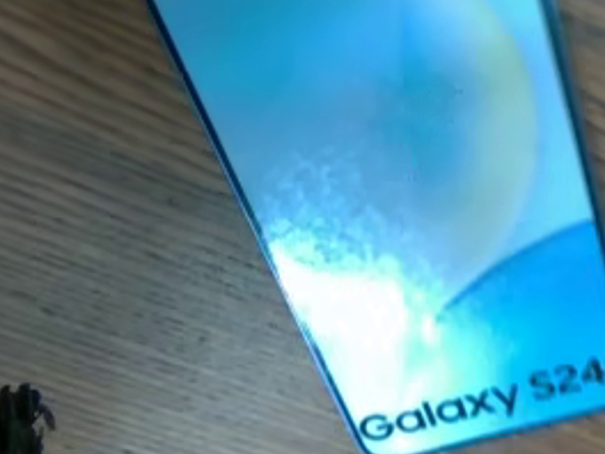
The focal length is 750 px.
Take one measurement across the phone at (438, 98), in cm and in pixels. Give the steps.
Actual span ≈ 7.4 cm
Edge pixels: (219, 153), (562, 68)
Apparent span = √((562 − 219)² + (153 − 68)²) = 353 px
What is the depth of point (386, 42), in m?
0.148
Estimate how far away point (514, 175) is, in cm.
16.2
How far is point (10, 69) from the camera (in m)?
0.159
